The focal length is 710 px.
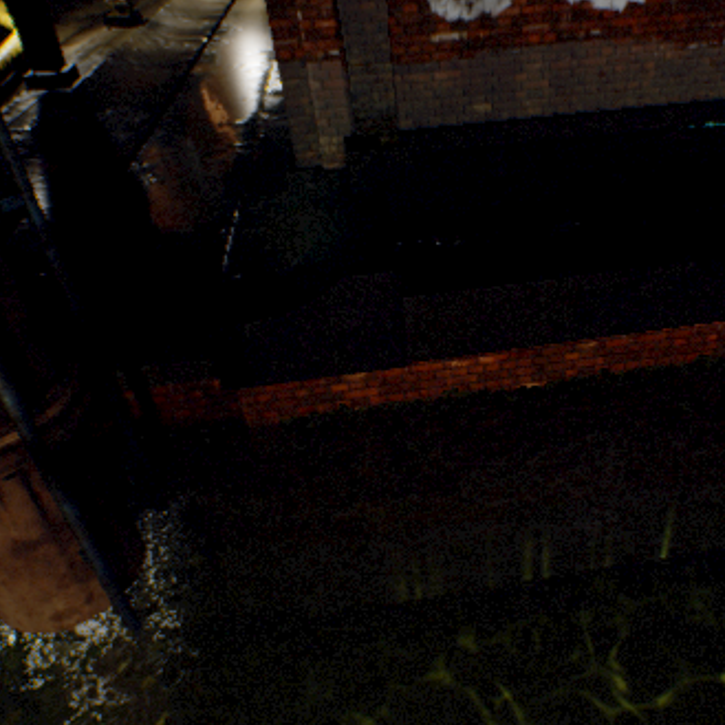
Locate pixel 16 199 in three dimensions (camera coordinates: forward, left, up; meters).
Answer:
(4.52, 1.99, 0.97)

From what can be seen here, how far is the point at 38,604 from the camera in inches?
202

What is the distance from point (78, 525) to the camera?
15.2ft

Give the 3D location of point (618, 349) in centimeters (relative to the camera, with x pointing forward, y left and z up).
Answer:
(655, -251, 13)

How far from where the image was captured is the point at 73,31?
754 inches

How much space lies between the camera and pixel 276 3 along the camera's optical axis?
271 inches

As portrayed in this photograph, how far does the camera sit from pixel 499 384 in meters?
6.74

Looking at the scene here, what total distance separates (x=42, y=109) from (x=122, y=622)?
8.52m

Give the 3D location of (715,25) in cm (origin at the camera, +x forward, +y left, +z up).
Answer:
(691, -375, 358)

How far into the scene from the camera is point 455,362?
6.57m

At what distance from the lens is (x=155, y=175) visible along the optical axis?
9.82 metres

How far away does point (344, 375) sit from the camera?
661 centimetres

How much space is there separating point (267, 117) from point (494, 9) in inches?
197

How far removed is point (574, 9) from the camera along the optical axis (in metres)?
6.84
